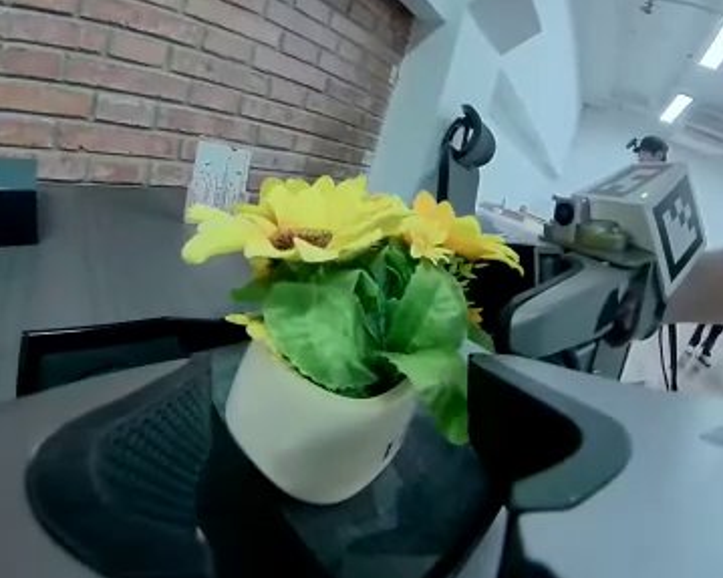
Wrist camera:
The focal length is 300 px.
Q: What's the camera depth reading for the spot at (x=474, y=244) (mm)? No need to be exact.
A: Maybe 152 millimeters.
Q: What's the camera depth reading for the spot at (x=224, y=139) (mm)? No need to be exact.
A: Maybe 572 millimeters.
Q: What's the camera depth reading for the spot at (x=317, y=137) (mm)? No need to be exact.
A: Maybe 762 millimeters.
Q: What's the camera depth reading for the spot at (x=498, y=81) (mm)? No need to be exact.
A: Maybe 1270 millimeters.
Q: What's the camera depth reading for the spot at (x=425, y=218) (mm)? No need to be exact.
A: Maybe 154 millimeters.
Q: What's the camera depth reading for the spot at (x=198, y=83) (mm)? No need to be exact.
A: Maybe 461 millimeters.
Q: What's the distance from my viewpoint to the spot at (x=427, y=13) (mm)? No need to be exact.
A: I'd estimate 676 millimeters.
